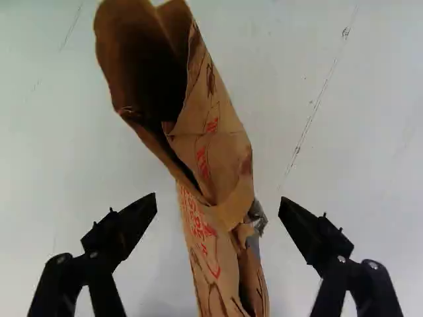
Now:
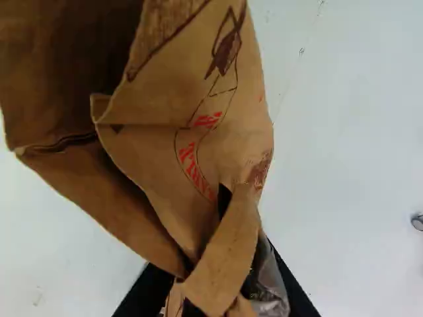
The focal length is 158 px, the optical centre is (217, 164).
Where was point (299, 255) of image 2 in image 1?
out of view
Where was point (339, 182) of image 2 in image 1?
[395, 233]
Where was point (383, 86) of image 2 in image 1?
out of view
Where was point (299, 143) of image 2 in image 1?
[339, 179]
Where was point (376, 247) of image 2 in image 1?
out of view
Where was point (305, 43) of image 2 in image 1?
[352, 21]
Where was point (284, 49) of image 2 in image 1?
[319, 29]
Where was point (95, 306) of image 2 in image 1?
out of view
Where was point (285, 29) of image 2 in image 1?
out of view
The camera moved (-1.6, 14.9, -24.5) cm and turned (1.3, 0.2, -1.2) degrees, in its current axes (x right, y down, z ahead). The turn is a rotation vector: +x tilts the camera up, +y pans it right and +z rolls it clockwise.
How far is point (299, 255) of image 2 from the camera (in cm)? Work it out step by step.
In image 1: out of view, so can't triangulate
Depth by eye ≈ 72.4 cm
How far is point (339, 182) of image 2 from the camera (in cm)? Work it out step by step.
In image 1: (395, 233)
Lens distortion: too large to triangulate
Depth by eye ≈ 68.8 cm
